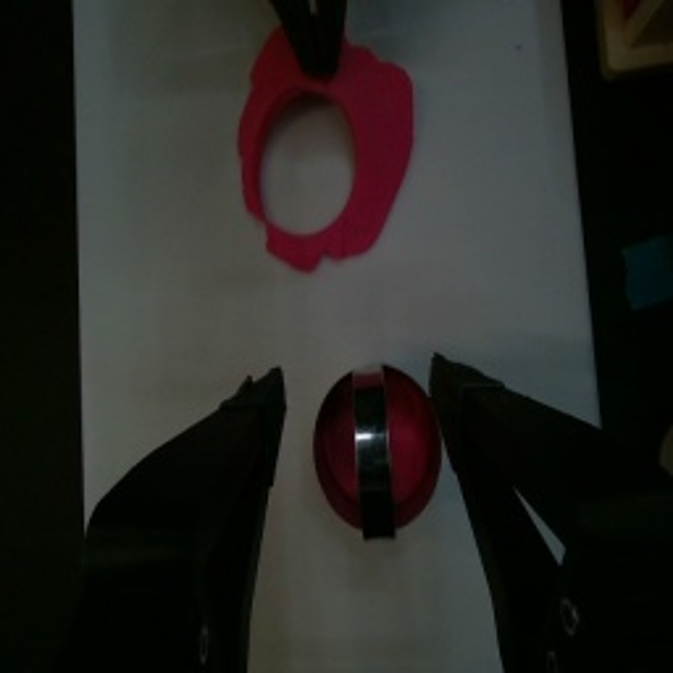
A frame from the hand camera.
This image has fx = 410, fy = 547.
For the log: distance between the spot at (322, 545) and the spot at (548, 30) in metres? 0.223 m
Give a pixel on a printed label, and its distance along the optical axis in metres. Printed label not found
Find the cutter and give the pixel. (366, 456)
